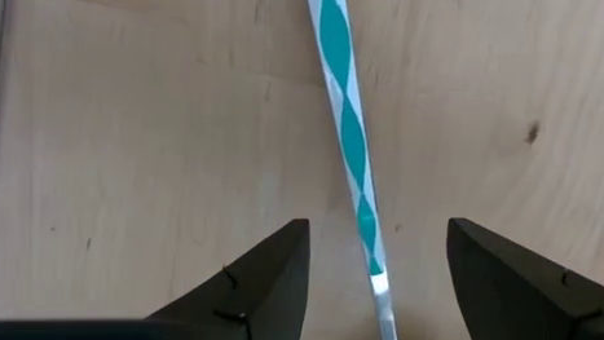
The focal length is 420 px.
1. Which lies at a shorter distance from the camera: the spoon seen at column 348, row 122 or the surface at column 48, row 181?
spoon seen at column 348, row 122
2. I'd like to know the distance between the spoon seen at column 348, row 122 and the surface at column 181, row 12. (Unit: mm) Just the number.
57
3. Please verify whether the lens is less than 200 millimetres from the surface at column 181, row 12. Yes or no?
yes
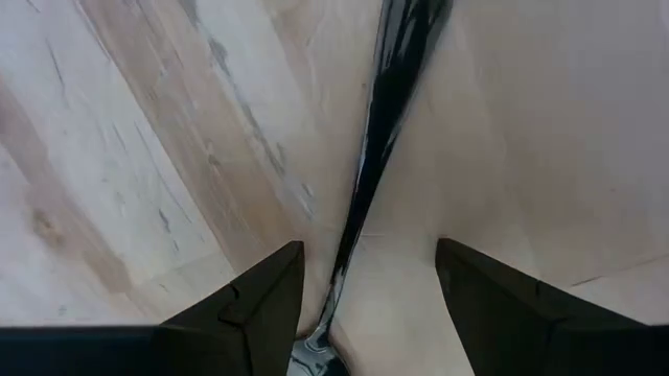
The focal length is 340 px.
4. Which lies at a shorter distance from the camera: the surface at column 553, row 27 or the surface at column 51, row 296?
surface at column 553, row 27
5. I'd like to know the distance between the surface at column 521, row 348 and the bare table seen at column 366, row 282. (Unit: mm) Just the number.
52
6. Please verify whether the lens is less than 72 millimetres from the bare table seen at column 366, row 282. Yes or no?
no
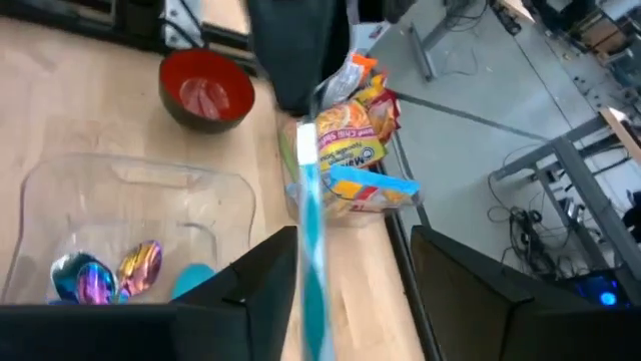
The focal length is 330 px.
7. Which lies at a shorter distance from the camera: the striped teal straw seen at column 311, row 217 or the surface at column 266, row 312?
surface at column 266, row 312
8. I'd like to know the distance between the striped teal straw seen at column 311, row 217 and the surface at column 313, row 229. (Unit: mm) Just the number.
4
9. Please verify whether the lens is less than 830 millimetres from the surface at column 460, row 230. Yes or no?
no
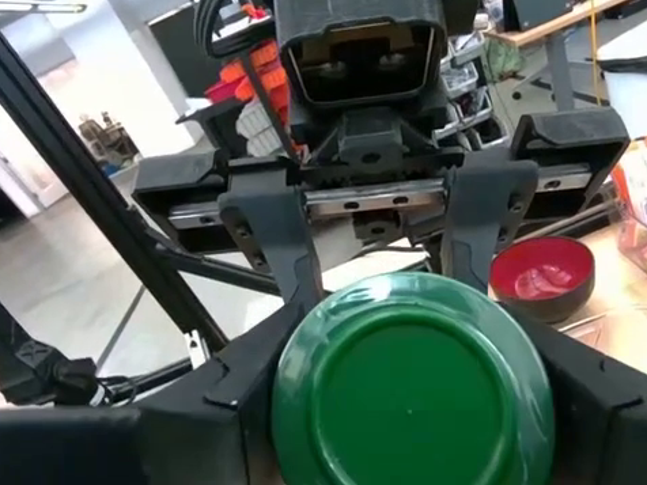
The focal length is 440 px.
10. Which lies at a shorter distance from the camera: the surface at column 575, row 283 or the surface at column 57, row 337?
surface at column 575, row 283
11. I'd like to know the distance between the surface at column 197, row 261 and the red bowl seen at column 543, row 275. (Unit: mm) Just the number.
428
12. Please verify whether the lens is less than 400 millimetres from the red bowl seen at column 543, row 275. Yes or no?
no
